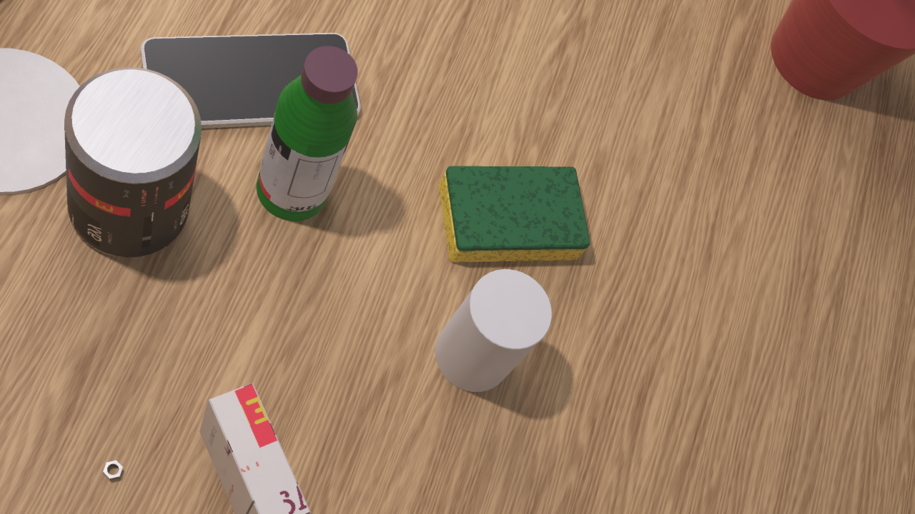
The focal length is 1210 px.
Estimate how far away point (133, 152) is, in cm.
66.5
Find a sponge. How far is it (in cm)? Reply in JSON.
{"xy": [512, 213], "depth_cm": 81.3}
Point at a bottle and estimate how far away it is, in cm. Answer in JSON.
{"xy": [309, 135], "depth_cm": 70.0}
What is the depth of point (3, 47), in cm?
79.1
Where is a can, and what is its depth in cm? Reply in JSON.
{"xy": [130, 160], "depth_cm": 66.2}
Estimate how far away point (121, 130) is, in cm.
66.8
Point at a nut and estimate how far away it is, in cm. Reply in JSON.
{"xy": [110, 465], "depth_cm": 69.8}
